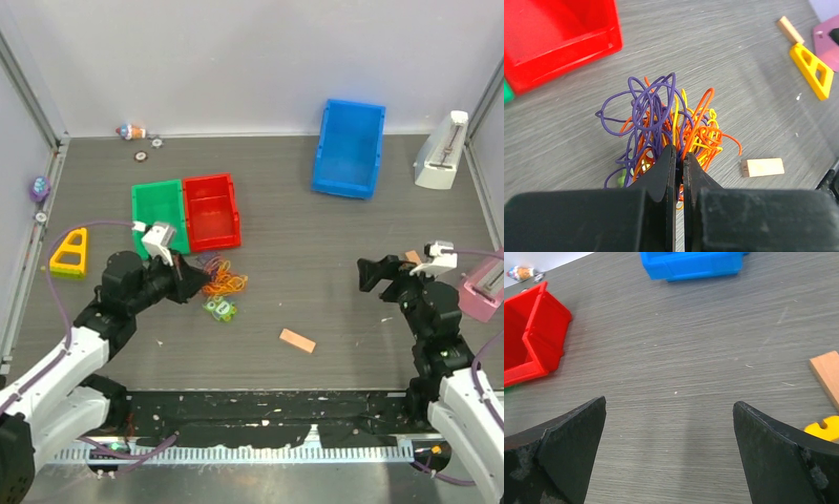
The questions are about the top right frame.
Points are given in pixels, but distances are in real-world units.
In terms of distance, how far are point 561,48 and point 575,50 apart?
0.01 m

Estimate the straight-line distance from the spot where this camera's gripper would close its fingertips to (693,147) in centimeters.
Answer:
1.4

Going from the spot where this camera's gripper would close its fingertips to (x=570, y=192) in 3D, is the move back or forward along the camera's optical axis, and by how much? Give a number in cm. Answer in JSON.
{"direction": "back", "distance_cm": 11.4}

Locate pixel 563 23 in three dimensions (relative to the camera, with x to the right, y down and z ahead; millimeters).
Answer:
(-126, -119, 271)

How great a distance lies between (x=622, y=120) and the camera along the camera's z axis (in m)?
0.27

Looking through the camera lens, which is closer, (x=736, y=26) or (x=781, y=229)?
(x=781, y=229)

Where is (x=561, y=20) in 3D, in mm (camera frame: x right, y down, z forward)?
(-128, -123, 271)

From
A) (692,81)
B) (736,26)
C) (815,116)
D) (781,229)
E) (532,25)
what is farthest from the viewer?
(815,116)

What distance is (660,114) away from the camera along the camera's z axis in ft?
0.51

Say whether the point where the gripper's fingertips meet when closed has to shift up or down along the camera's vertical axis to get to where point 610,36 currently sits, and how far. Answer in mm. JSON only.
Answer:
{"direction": "up", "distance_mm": 115}

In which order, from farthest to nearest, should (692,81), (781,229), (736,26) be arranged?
(736,26), (692,81), (781,229)

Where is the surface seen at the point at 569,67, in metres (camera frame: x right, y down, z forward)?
(-0.101, -0.058, 0.229)

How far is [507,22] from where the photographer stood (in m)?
0.24

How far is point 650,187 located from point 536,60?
0.18 m

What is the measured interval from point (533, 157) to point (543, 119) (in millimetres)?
39

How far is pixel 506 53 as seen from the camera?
18.5 cm

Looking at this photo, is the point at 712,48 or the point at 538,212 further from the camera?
the point at 712,48

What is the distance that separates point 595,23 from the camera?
0.849ft

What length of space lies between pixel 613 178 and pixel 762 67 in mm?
335

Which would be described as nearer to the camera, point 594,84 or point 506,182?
point 506,182

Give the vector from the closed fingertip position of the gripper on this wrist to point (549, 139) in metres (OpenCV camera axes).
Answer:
(-0.127, -0.005, 0.083)

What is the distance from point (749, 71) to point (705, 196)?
1.319ft

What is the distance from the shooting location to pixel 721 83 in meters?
0.36

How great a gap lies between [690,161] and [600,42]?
18.6 centimetres

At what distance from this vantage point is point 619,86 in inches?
11.06

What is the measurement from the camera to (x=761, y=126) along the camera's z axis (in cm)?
37.2

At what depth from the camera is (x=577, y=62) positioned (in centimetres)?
23.3
